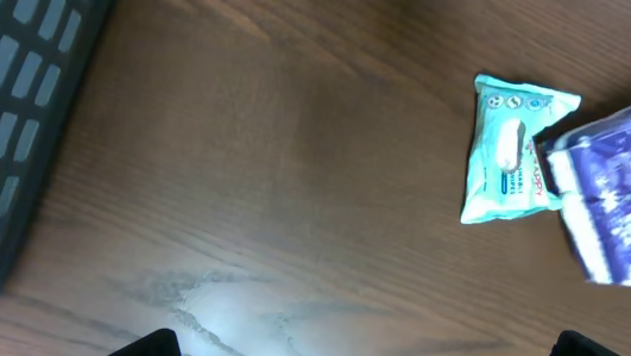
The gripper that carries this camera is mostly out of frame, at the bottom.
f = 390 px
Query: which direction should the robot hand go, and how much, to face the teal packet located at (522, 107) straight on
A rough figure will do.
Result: Right by 5 inches and up by 0 inches.
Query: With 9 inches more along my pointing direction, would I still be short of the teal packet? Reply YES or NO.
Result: YES.
